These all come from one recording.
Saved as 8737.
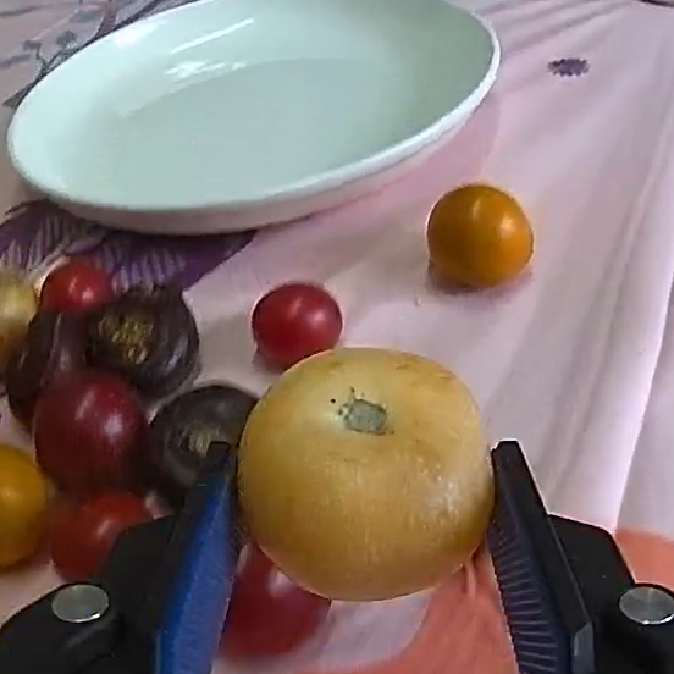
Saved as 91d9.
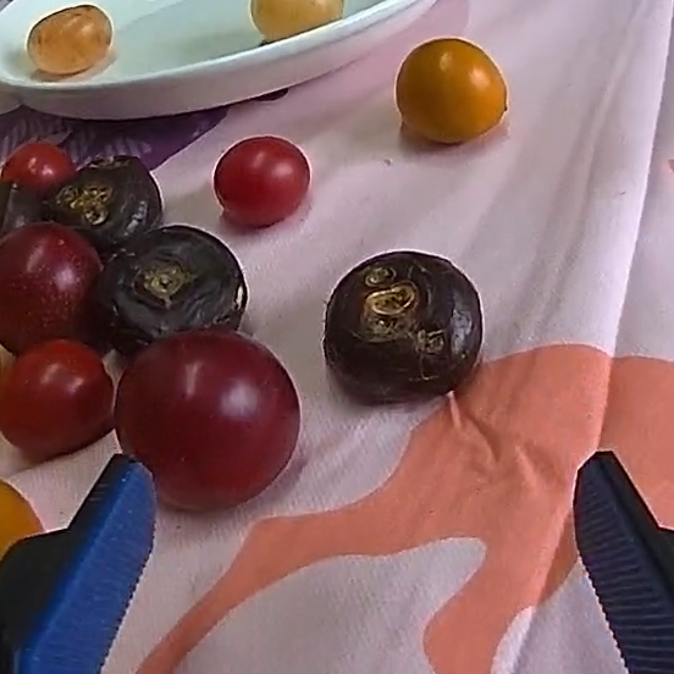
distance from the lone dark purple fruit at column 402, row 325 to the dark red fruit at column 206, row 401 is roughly 5.0 centimetres
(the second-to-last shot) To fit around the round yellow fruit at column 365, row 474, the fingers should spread 3.9 centimetres.
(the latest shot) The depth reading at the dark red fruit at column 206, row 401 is 14.9 centimetres.
